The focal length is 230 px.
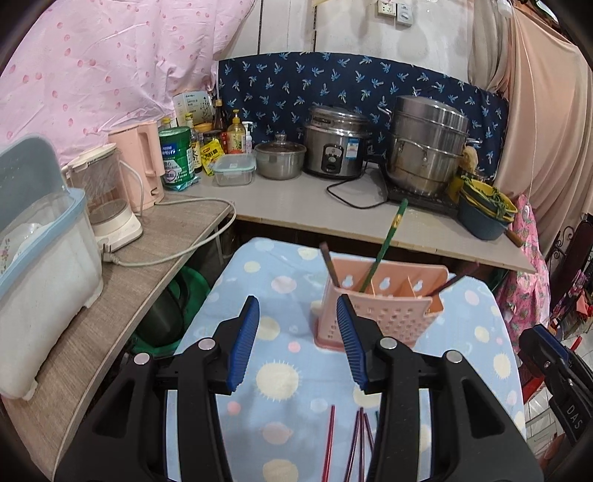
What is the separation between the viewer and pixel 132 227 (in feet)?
1.417

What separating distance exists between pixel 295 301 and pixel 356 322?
1.092 feet

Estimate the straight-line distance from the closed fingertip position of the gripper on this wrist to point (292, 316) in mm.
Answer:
274

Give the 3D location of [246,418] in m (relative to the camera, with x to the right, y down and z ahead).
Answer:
(-0.069, 0.242, 0.235)

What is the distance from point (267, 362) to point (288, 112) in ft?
3.413

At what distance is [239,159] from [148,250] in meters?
0.486

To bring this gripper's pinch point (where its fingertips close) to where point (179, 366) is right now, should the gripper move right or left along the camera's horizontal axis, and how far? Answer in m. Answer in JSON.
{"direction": "left", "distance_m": 0.041}

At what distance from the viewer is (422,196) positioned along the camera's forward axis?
2.238ft

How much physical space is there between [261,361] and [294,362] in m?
0.050

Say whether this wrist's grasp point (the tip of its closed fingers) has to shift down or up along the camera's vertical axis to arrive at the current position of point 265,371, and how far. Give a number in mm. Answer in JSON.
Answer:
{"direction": "down", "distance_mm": 161}

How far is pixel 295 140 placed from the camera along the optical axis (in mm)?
1060

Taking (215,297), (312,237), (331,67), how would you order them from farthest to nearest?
(331,67) → (312,237) → (215,297)

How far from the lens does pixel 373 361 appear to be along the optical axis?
68mm

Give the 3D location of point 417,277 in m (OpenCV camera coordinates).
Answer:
(0.184, 0.058, 0.313)

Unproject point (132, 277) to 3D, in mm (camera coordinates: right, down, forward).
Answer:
(-314, 70, 349)

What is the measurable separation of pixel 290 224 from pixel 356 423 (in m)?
0.470

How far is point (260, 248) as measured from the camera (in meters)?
0.528

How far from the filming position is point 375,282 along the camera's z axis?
0.322 m

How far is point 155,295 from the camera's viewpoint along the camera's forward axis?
0.335 m

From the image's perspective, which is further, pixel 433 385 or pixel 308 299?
pixel 308 299

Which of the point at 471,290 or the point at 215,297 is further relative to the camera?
the point at 471,290

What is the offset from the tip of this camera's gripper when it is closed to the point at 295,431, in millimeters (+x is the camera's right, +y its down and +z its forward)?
(-2, 220, 95)

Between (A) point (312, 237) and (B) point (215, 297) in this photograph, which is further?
(A) point (312, 237)

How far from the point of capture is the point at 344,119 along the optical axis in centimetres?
69.4

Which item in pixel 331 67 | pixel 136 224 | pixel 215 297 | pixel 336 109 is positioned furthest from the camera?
pixel 331 67

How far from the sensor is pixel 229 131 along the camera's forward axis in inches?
34.36

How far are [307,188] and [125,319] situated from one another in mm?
651
